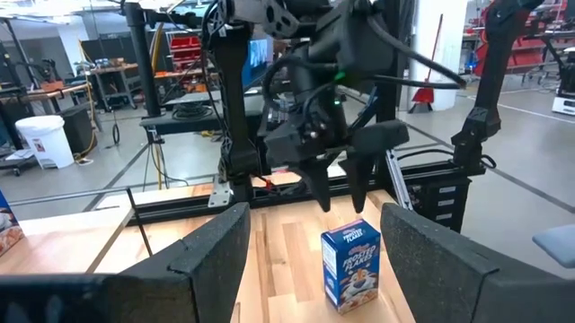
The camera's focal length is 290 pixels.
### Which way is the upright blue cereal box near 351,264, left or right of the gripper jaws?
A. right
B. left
A

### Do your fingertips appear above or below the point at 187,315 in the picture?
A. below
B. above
B

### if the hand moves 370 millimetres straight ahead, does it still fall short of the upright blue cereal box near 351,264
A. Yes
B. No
B

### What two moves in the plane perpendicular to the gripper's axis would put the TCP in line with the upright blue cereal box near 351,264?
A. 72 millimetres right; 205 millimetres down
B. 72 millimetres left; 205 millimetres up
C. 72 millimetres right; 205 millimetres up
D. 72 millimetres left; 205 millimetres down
A

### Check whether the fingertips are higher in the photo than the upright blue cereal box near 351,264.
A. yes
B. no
A

